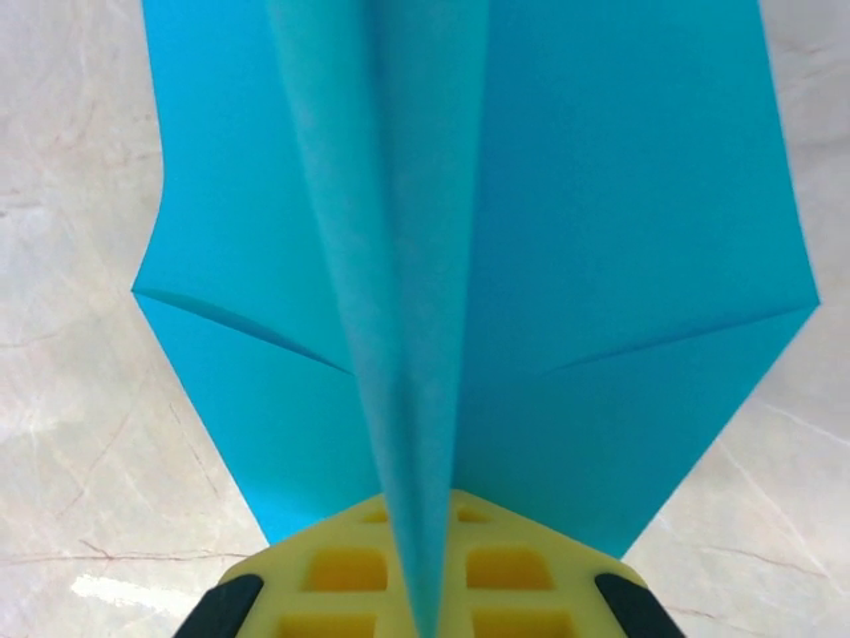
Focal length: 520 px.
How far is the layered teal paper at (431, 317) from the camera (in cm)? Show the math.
Actual size ≈ 12.4 cm
Edges: (148, 317), (805, 317)
Apparent size = 805 − 148 = 657 px
Depth = focal length × actual size ÷ apparent size = 520 × 12.4 ÷ 657 = 9.8 cm
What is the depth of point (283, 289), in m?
0.10
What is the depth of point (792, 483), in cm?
10.2
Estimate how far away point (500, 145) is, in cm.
8.9
